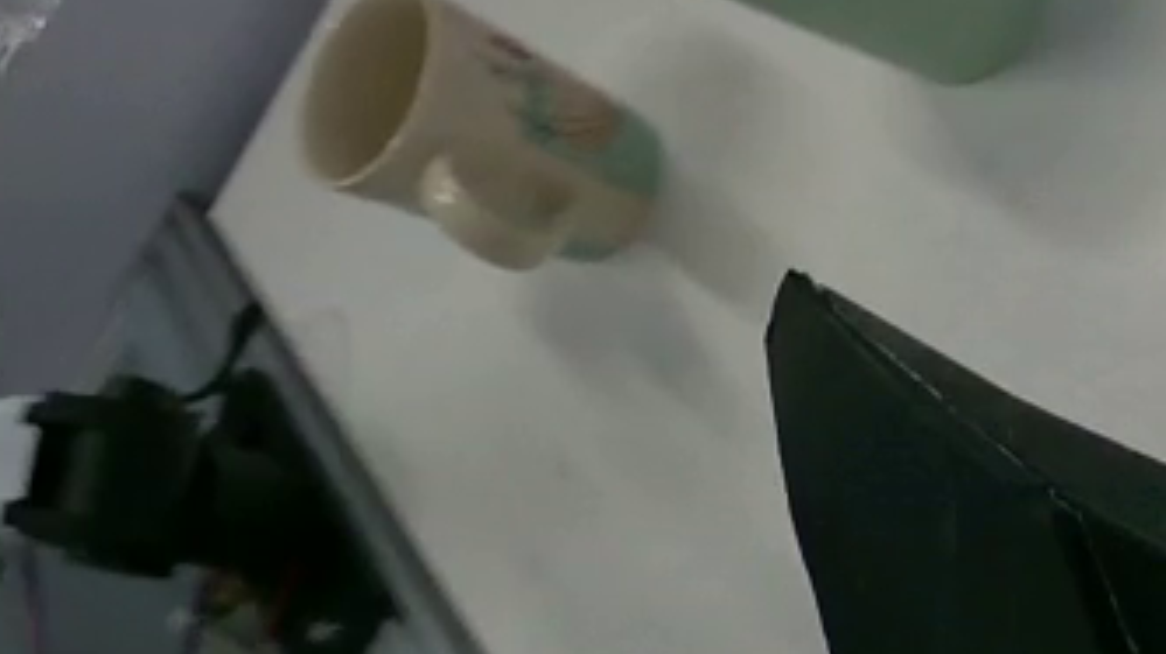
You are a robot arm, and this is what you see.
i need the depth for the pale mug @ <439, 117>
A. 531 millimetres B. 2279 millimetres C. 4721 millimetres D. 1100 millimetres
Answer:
A
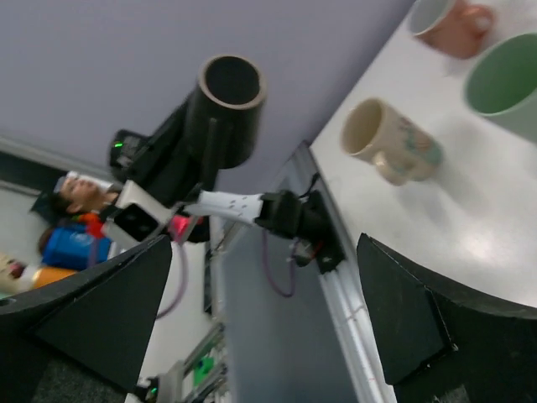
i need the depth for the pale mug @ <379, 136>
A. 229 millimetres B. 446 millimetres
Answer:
B
